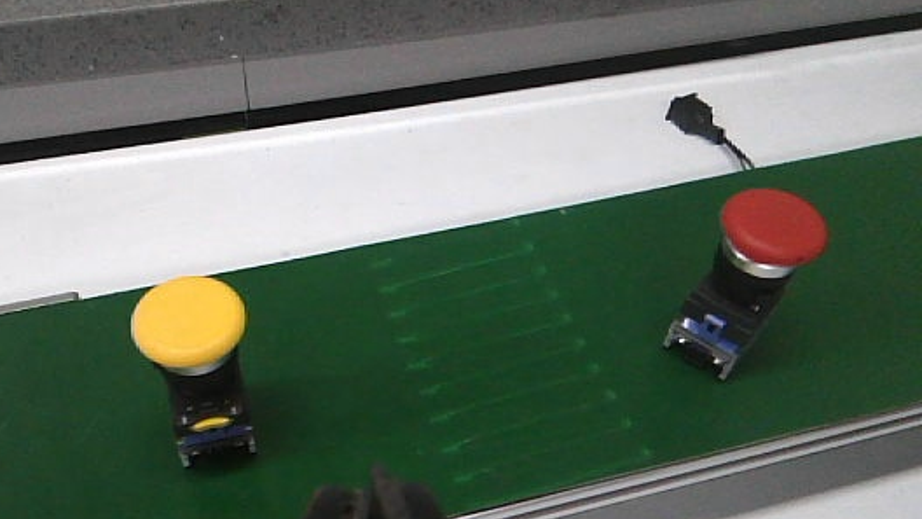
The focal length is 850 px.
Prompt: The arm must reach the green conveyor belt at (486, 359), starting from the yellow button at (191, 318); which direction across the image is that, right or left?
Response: right

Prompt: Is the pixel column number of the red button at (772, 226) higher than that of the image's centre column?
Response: yes

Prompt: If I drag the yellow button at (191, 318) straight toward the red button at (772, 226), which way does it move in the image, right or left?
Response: right

